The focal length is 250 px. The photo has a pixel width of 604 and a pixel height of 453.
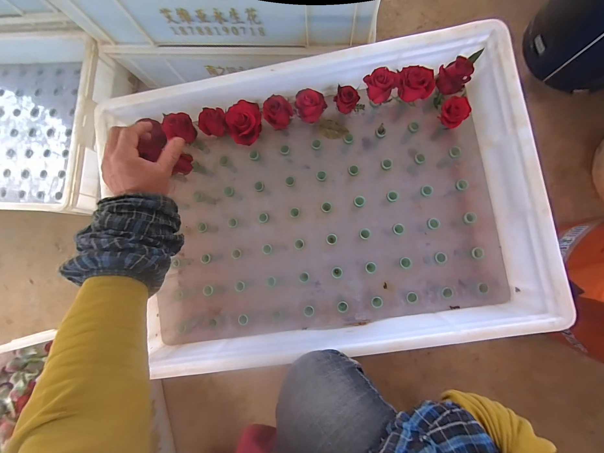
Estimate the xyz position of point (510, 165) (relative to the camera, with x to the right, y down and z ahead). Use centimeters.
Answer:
(30.5, -8.9, 37.2)

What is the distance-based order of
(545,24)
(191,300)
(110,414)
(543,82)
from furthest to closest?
(543,82) > (545,24) > (191,300) > (110,414)

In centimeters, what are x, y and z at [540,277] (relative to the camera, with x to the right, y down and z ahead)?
(32.9, 7.0, 35.1)

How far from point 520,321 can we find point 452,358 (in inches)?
14.48

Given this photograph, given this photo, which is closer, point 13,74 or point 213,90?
point 213,90

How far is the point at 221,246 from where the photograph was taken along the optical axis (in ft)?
1.641

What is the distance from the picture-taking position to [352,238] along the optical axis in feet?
1.628

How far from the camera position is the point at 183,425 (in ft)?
2.171

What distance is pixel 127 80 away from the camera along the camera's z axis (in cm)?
71.8

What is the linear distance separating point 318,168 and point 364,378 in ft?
1.207

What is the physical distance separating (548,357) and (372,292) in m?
0.529

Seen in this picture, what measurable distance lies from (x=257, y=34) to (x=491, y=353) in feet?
2.951

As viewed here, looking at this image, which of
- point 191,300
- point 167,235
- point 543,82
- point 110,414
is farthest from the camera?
point 543,82

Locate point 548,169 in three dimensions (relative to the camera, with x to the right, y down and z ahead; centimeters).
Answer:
(63.5, -14.6, 65.7)

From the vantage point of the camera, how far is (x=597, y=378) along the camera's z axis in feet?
1.901

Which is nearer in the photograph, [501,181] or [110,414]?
[110,414]

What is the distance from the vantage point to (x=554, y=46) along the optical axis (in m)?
0.569

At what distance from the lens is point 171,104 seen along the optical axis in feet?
1.394

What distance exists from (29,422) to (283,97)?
463 millimetres

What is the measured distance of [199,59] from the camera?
0.620 metres

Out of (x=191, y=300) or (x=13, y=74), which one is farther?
(x=13, y=74)

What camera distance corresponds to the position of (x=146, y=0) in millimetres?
473

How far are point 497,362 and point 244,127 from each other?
2.553ft
